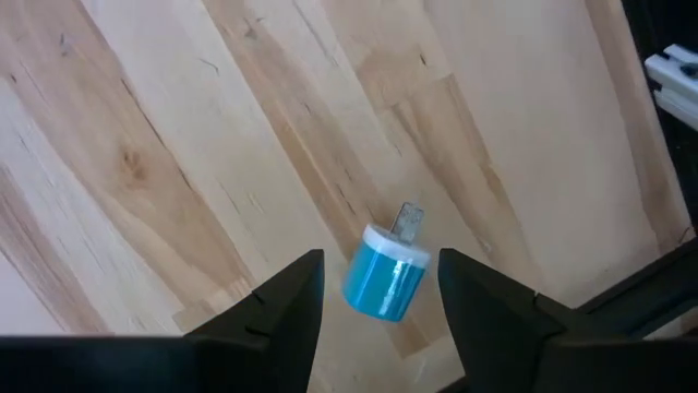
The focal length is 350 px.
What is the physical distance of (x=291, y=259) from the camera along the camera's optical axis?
0.17 metres

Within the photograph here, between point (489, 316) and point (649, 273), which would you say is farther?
point (649, 273)

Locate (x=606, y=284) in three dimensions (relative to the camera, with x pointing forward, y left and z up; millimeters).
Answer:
(202, -147, -49)

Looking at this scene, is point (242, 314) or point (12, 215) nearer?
point (242, 314)

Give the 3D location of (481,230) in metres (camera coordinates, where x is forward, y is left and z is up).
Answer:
(0.187, -0.069, -0.016)

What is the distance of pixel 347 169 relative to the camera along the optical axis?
6.74 inches

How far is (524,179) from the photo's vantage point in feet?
0.61

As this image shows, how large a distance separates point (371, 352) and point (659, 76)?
0.21 metres

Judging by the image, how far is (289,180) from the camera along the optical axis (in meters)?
0.17

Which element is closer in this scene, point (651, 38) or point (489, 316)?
point (489, 316)

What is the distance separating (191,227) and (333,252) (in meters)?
0.07

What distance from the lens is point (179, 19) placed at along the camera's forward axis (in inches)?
5.92

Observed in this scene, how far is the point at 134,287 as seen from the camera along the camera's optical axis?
16.5 centimetres

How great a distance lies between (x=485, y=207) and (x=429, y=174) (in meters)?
0.04

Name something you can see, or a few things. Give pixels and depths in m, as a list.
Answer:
- small blue plug-like cylinder [386,281]: 0.149 m

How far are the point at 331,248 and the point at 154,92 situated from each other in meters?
0.11

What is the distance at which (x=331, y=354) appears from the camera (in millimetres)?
185

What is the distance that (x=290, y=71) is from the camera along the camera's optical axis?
160 mm
